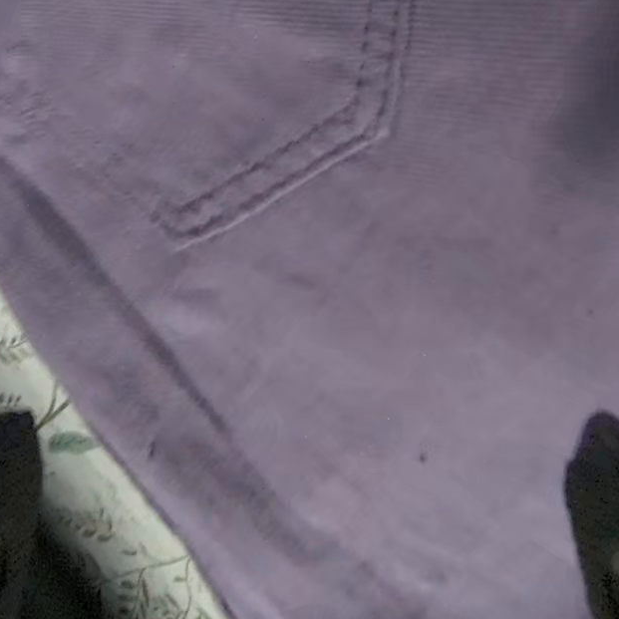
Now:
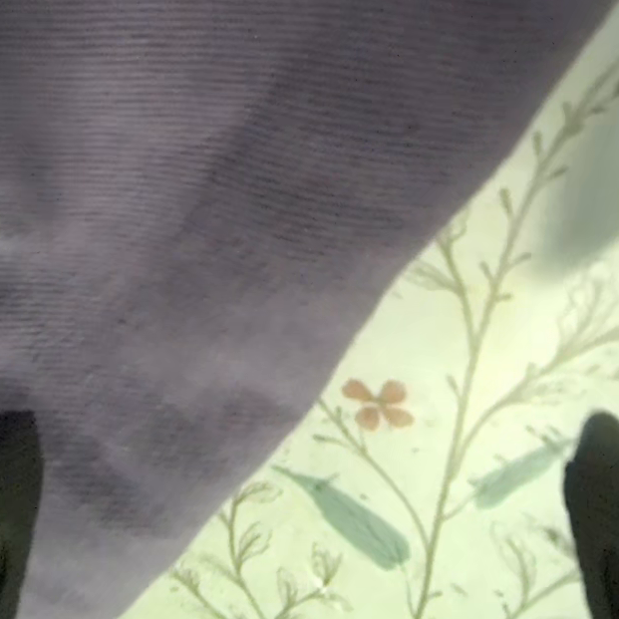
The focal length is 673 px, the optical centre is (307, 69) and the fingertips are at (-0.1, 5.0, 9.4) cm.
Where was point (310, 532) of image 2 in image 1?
out of view
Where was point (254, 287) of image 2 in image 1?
out of view
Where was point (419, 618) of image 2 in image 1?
out of view
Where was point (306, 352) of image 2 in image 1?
out of view
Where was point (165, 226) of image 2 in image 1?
[559, 615]
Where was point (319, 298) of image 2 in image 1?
out of view
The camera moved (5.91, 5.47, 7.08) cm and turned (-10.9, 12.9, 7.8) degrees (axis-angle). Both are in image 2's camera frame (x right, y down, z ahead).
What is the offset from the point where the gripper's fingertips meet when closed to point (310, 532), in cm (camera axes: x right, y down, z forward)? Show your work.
In image 1: out of view, so can't triangulate
Depth by eye ≈ 15.3 cm
Right of the camera ≈ 0.1 cm
Down from the camera ≈ 9.9 cm
From the fingertips = (right, down, depth) - fingertips = (0.1, 9.9, 15.3) - (-0.1, 5.0, 9.4) = (0.2, 4.9, 5.9) cm
Between the fingers? no
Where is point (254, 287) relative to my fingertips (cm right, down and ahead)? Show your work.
In image 1: out of view, so can't triangulate
Depth by eye ≈ 10.6 cm
Right of the camera ≈ -0.8 cm
Down from the camera ≈ 3.2 cm
From the fingertips = (right, down, depth) - fingertips = (-0.8, 3.2, 10.6) - (-0.1, 5.0, 9.4) = (-0.7, -1.8, 1.2) cm
Between the fingers? no
